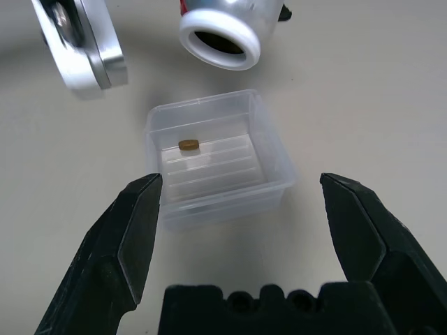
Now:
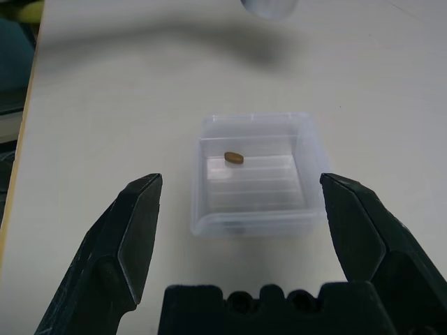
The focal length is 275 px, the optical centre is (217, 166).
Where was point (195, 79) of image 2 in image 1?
[140, 73]
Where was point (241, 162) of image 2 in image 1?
[196, 148]
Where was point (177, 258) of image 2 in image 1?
hidden
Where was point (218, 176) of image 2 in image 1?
[176, 167]
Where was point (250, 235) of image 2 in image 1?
[215, 219]
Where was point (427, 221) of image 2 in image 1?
[382, 175]
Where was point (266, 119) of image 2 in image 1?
[215, 101]
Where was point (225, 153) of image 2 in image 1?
[179, 143]
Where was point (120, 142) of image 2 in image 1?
[68, 149]
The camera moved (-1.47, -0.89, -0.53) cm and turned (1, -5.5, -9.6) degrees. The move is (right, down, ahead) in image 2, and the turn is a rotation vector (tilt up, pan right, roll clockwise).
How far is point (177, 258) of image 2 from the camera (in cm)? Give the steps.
Match in image 1: hidden, so can't triangulate
Depth by eye ≈ 21.2 cm
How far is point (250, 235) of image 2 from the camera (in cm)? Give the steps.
Match in image 1: (215, 219)
Lens distortion: small
Without the rotation = (215, 219) rotated by (-1, 5.5, 9.6) degrees = (232, 225)
Disparity in x = 232 - 250 = -18 px
Pixels from centre = 232 - 217 = 15 px
Depth = (focal length * move right - pixels from centre * move ahead) / disparity = (275 * (-1.47) - 15 * (-0.53)) / (-18) = (-404.25 - (-7.95)) / (-18) = -396.3 / (-18) = 22.0 cm
